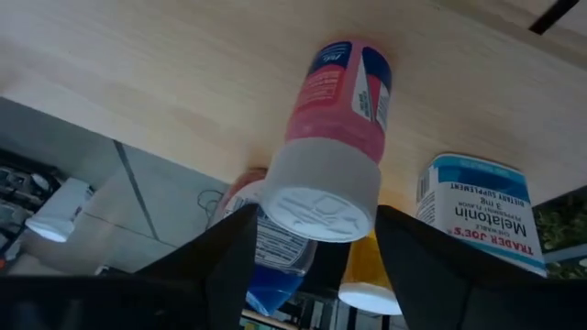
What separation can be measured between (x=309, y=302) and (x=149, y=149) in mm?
2689

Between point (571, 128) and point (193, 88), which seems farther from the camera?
point (193, 88)

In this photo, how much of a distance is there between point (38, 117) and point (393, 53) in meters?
2.924

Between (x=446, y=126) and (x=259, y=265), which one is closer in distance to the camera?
(x=446, y=126)

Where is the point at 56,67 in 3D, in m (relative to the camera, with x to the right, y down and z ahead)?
(-0.155, -0.065, 0.191)

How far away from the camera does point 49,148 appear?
266.0 centimetres

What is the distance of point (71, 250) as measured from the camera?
4.052 metres

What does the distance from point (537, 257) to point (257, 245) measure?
0.142 m

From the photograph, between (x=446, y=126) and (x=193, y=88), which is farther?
(x=193, y=88)

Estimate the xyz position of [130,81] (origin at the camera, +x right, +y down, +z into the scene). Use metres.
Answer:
(-0.102, -0.054, 0.182)

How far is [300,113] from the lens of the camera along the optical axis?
0.102 meters

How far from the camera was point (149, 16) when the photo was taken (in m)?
0.140

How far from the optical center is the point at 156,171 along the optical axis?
2453 mm

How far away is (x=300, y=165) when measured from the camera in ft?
0.282

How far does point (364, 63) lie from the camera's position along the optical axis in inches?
4.37

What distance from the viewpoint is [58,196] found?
10.125 ft

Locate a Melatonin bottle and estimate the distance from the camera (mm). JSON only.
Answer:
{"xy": [476, 211], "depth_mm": 136}

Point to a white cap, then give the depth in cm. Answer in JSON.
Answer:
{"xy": [322, 198], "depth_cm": 8.4}

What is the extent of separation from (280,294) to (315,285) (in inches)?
79.23
